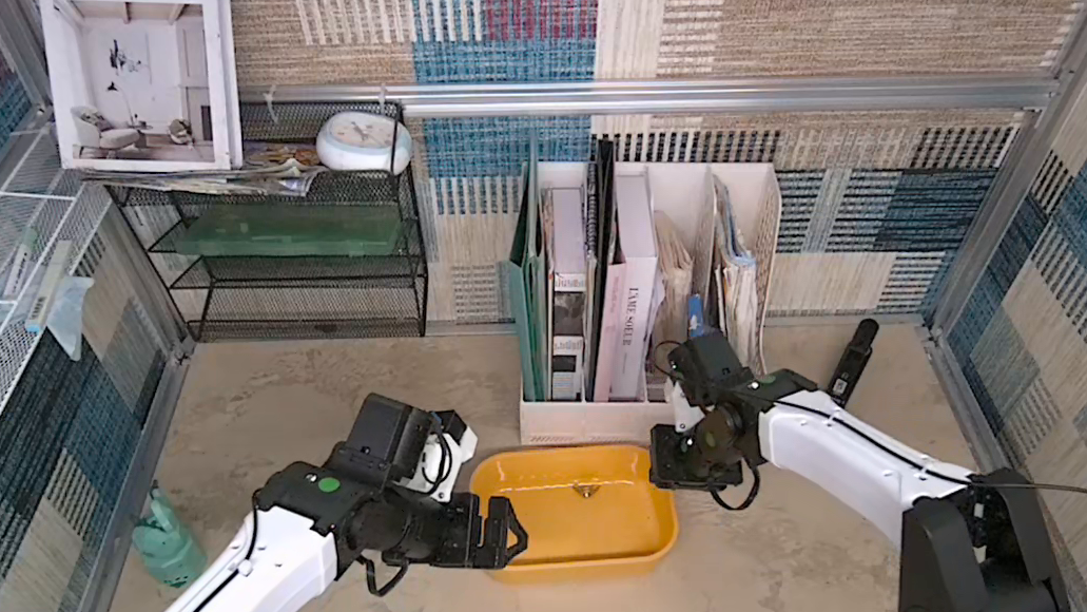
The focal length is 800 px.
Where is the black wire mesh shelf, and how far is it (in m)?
(343, 254), 0.947 m
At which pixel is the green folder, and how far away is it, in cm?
(528, 266), 86.4 cm
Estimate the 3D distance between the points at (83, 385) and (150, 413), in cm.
18.0
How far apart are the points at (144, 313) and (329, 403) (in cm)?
31.4
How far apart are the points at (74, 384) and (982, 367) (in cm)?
125.3
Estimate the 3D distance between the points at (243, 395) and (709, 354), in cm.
69.3
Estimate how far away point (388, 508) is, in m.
0.622
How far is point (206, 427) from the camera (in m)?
1.120
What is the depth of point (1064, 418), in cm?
99.9
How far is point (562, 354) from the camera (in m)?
1.034
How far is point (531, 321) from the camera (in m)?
0.917
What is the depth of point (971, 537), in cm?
57.5
